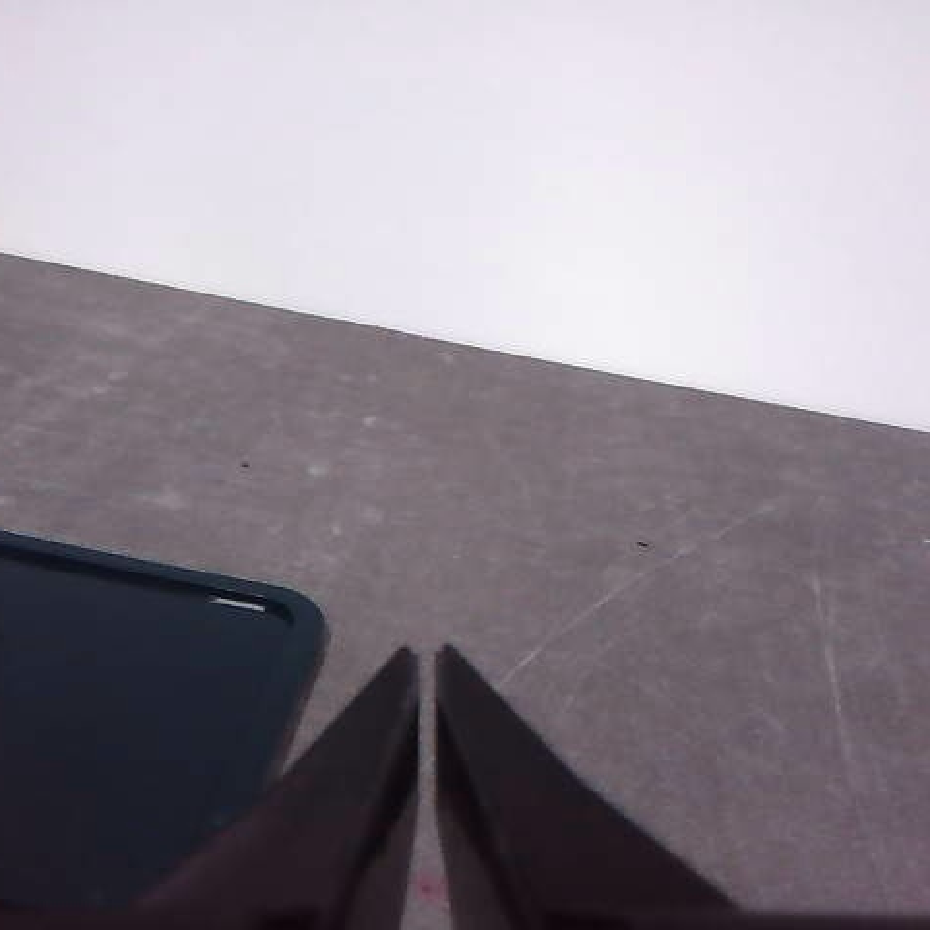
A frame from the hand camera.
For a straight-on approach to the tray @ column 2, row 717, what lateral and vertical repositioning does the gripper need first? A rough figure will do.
It needs 142 millimetres left and 115 millimetres down.
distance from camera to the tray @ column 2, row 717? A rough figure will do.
Depth: 295 millimetres.
